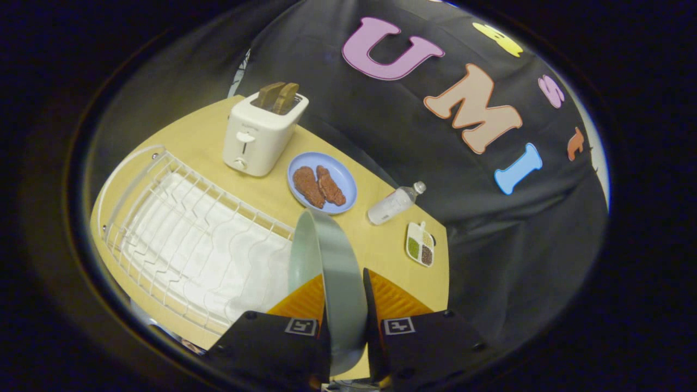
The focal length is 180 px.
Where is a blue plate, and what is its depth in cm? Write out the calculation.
Position in the image: (346, 177)
Edge pixels: (288, 167), (357, 197)
Apparent size = √((357 - 288)² + (197 - 167)²) = 75 px
Actual size ≈ 19.9 cm
Distance = focal length × actual size / apparent size = 180 × 19.9 / 75 = 47.8 cm
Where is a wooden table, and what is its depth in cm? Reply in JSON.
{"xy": [380, 256], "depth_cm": 44.2}
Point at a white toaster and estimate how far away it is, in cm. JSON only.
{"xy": [261, 136], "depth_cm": 26.7}
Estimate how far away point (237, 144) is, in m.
0.272
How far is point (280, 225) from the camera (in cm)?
33.4
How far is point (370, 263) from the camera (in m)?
0.412
